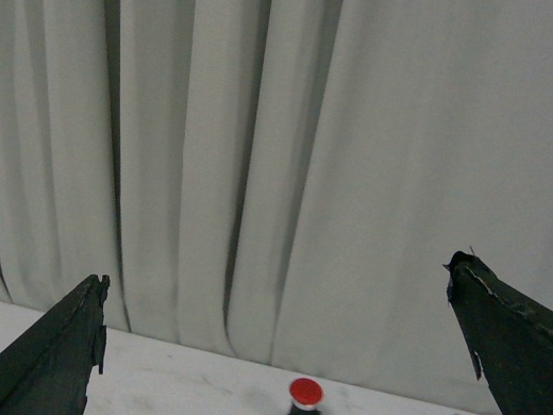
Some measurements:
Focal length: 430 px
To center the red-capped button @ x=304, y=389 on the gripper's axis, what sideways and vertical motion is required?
81 mm right, 378 mm down
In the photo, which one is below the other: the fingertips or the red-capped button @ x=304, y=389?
the red-capped button @ x=304, y=389
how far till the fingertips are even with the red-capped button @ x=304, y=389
223 mm
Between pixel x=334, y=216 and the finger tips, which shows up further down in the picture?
the finger tips
